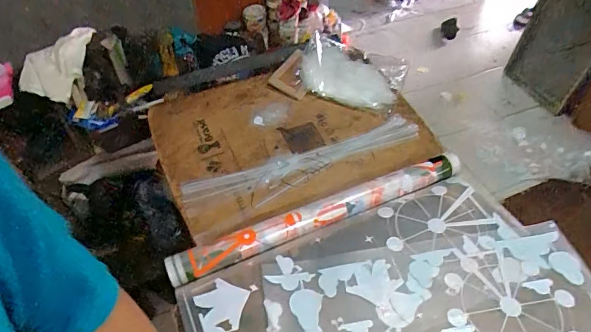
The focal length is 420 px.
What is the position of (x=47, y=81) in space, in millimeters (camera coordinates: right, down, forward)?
(-600, -205, 1015)

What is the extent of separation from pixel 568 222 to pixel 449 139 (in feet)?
1.985

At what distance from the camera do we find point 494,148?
199.8cm

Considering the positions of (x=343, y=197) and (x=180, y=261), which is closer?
(x=180, y=261)

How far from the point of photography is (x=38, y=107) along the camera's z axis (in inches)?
40.55

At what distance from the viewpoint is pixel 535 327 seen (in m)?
0.621

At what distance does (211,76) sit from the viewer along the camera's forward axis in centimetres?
105.2

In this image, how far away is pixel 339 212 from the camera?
779 mm

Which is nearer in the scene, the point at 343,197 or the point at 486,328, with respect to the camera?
the point at 486,328

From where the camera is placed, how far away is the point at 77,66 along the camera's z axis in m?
1.041

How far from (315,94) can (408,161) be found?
0.266 meters

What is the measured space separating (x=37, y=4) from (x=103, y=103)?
0.336m

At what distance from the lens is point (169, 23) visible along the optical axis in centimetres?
114.5

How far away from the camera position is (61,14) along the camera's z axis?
114.4 cm

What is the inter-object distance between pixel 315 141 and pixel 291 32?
1.452 meters

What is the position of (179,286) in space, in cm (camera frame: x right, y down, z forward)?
(-19.4, 20.1, 69.9)

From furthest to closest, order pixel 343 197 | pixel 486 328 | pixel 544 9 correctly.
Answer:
pixel 544 9 > pixel 343 197 > pixel 486 328

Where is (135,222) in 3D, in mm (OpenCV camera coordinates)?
(-522, 186, 1369)

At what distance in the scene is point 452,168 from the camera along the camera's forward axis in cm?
84.6

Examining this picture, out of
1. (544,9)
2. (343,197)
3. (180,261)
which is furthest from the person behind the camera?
(544,9)

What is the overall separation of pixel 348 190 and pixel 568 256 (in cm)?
38.3

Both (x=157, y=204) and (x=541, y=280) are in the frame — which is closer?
(x=541, y=280)

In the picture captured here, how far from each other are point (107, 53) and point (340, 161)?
2.151 feet
